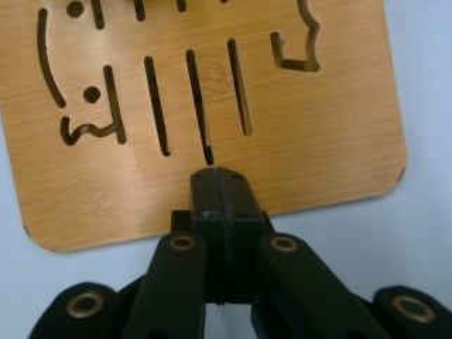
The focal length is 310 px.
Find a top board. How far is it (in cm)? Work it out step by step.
Position in the image: (154, 89)
Opposite edges: (5, 128), (391, 66)
Size in the image = sqrt((391 - 5)^2 + (128 - 66)^2) = 391 px
Physical size ≈ 14.4 cm
Depth = focal length * physical size / size in the image = 310 * 14.4 / 391 = 11.4 cm
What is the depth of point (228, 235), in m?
0.07
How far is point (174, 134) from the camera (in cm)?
11.2
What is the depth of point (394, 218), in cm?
10.5
